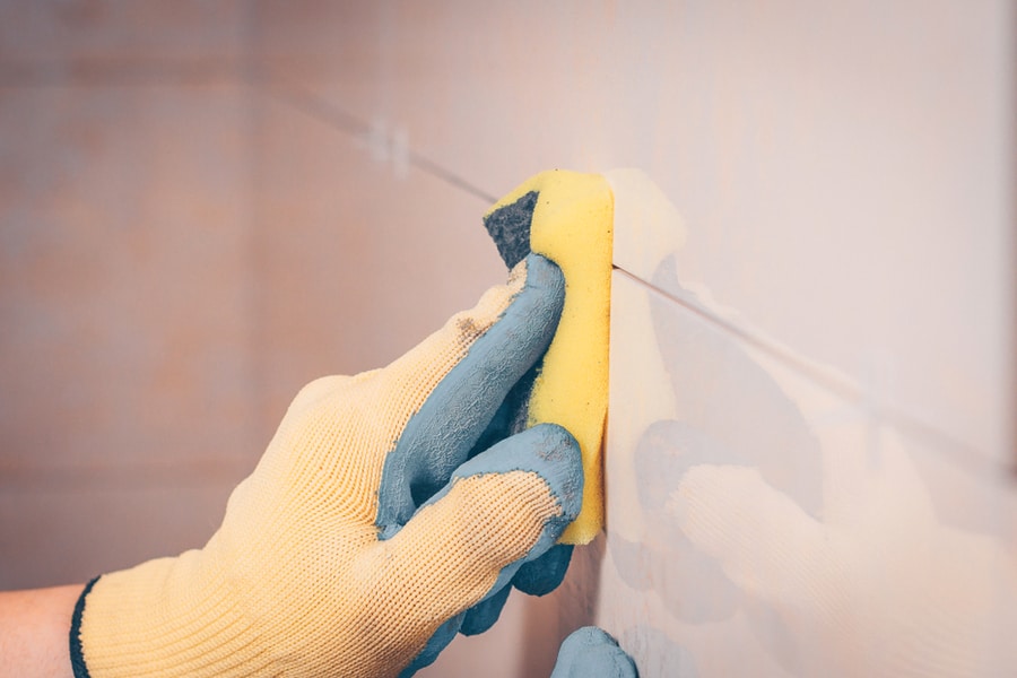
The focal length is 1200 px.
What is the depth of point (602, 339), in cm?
33.7
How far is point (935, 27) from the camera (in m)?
0.211
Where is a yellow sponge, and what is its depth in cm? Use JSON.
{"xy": [583, 315], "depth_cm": 33.8}
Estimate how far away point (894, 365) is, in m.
0.220
